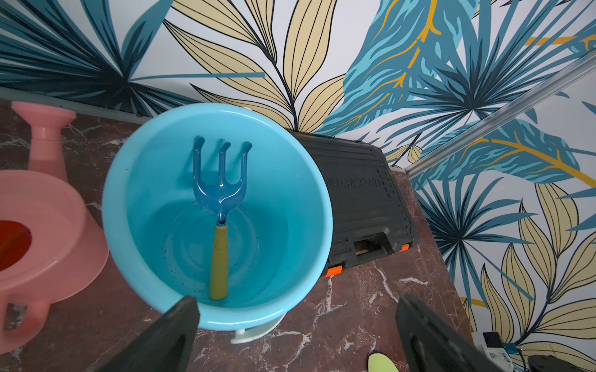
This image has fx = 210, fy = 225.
Operator: Would moving the gripper right in the camera's view bring it closer to the blue fork-rake?
a) yes b) no
Robot: b
Operator: For the blue fork-rake to switch to the other side of the gripper, must it move left or right in the camera's view?
a) right b) left
Robot: a
